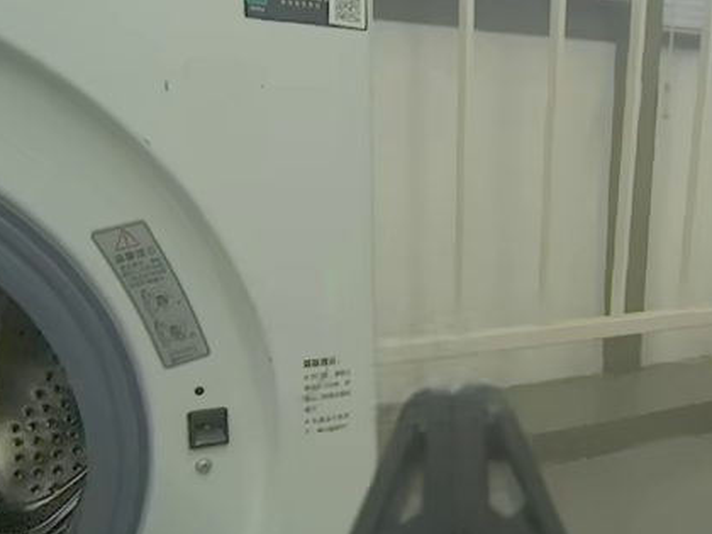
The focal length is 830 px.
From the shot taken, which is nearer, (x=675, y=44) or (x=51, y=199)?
(x=51, y=199)

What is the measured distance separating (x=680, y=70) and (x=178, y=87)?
1.323m

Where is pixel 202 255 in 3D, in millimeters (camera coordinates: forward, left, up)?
(459, 80, 6)

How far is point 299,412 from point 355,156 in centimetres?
14.6

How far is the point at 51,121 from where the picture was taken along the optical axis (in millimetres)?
417

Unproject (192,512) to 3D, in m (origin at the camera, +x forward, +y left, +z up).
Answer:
(0.486, 0.090, -0.138)

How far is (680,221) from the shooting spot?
1605 mm

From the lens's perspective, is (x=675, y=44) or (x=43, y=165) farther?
(x=675, y=44)

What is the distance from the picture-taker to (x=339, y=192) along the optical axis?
18.28 inches

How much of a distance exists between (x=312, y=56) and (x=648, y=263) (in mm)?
1313

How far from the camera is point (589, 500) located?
133.8 centimetres

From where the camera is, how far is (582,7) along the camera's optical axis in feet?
4.784

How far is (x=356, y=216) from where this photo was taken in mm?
470

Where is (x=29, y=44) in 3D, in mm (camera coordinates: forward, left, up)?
(396, 144, 99)

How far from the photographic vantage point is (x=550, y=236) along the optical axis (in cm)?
149.9

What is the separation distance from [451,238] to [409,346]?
0.654 ft

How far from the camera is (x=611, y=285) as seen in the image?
160.7cm

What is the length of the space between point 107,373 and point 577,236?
4.057ft

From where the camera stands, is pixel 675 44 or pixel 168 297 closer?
pixel 168 297

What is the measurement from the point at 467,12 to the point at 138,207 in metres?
1.024

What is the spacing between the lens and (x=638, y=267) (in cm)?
160.0
